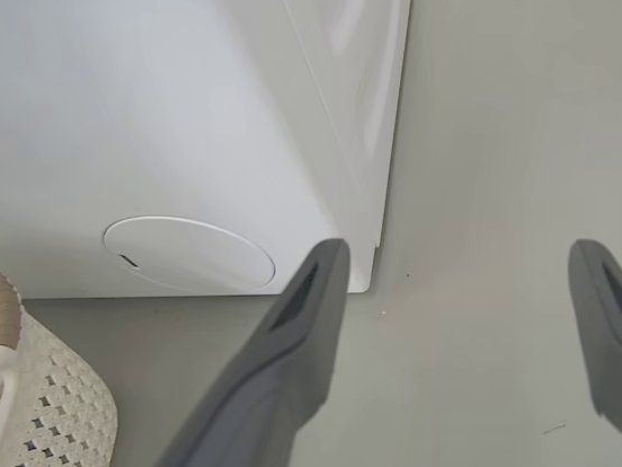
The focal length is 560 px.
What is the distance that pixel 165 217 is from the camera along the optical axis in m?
0.340

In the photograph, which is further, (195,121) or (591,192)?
(591,192)

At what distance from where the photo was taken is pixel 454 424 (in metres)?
0.346

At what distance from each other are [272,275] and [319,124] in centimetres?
12.9

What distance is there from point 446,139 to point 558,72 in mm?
127

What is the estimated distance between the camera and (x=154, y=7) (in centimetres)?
20.4

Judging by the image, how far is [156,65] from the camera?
9.07 inches

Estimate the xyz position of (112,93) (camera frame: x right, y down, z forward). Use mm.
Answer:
(-82, -59, 250)

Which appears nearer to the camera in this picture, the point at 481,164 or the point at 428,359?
the point at 428,359

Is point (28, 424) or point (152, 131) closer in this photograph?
point (152, 131)

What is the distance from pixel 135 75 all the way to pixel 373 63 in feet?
0.677

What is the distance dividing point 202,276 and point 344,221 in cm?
12.0

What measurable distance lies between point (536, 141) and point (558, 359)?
0.184 meters

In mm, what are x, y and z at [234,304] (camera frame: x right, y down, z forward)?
(-53, 51, 443)

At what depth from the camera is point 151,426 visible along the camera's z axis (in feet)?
1.356

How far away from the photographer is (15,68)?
9.77 inches

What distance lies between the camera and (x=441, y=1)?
0.563m

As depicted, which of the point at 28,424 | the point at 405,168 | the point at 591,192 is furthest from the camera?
the point at 405,168

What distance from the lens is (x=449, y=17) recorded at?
545mm

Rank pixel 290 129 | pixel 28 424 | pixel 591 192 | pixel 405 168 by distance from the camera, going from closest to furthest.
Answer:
pixel 290 129 < pixel 28 424 < pixel 591 192 < pixel 405 168

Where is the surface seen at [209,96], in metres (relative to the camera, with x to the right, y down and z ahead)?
(-0.042, -0.057, 0.240)

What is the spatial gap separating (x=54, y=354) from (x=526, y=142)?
35.6 cm

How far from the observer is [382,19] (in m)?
0.429
